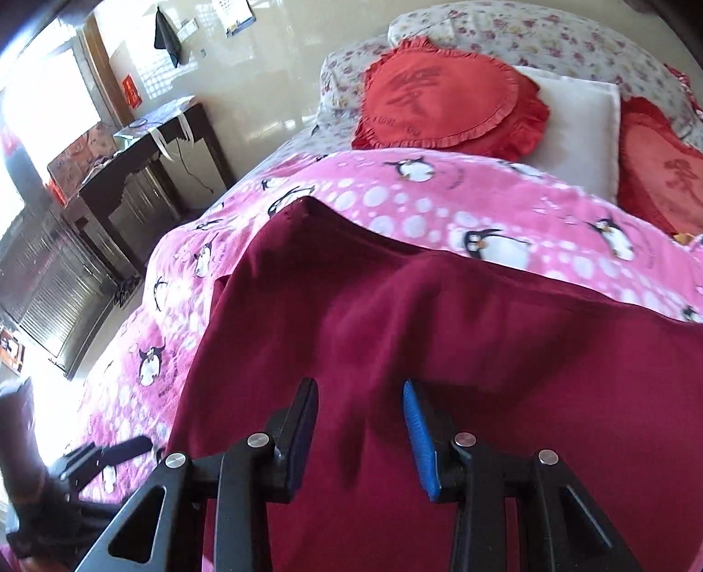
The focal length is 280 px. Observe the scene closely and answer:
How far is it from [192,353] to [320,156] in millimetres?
460

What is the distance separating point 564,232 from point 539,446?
0.159 metres

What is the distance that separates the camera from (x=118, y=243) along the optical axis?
970 millimetres

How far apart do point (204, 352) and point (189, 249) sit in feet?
0.688

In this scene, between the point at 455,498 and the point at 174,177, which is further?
the point at 174,177

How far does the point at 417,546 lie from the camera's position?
0.082 m

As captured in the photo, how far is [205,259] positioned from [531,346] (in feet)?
0.986

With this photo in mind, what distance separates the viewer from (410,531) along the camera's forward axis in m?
0.088

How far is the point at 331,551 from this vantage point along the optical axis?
0.290ft

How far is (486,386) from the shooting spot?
112 mm

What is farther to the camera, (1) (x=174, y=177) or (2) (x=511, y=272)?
(1) (x=174, y=177)

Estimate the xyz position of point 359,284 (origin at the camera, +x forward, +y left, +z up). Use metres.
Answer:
(0.160, -0.004, 0.001)

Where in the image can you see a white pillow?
(578, 123)

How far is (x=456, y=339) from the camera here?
0.123 metres

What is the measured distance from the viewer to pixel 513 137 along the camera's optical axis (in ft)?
1.213

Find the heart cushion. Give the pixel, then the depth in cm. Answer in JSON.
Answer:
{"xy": [450, 104], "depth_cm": 40.6}

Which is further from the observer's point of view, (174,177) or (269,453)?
(174,177)

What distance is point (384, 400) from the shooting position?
0.120m

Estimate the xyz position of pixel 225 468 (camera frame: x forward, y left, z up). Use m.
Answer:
(0.056, 0.033, -0.046)
